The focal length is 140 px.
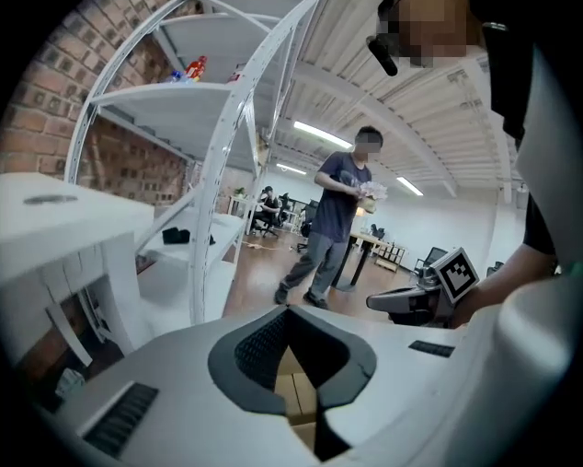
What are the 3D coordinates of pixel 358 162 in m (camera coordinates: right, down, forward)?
(0.476, -0.505, 0.870)

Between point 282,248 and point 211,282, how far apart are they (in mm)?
1890

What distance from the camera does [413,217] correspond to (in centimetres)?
374.2

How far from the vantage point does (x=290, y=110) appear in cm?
235.3

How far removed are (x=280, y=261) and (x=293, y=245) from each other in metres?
1.11

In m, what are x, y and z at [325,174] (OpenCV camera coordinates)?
(0.230, -0.405, 0.895)

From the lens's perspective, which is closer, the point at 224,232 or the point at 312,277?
the point at 224,232

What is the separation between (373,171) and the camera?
12.361 feet

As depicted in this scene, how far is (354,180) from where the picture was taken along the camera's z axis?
882mm

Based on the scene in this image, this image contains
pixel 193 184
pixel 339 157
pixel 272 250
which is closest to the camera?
pixel 339 157

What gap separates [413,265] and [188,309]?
5.36 metres

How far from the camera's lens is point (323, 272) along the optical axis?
1.13m

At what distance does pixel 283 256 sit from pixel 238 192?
180.6cm

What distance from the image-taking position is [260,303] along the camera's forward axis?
3.407ft

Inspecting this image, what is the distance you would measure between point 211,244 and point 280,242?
8.513 ft

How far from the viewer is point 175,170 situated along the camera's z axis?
2.564ft

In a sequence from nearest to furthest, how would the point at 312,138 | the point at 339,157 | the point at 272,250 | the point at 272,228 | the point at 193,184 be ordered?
the point at 339,157
the point at 193,184
the point at 272,250
the point at 312,138
the point at 272,228

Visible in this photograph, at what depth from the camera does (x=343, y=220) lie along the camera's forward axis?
96.0cm

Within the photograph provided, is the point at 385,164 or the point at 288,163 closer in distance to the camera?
the point at 385,164

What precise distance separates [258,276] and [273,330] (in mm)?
1449

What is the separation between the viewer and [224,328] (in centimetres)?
6.7

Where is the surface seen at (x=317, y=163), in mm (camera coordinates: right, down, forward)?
(871, -2328, 4275)

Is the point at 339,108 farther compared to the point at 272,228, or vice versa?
the point at 272,228
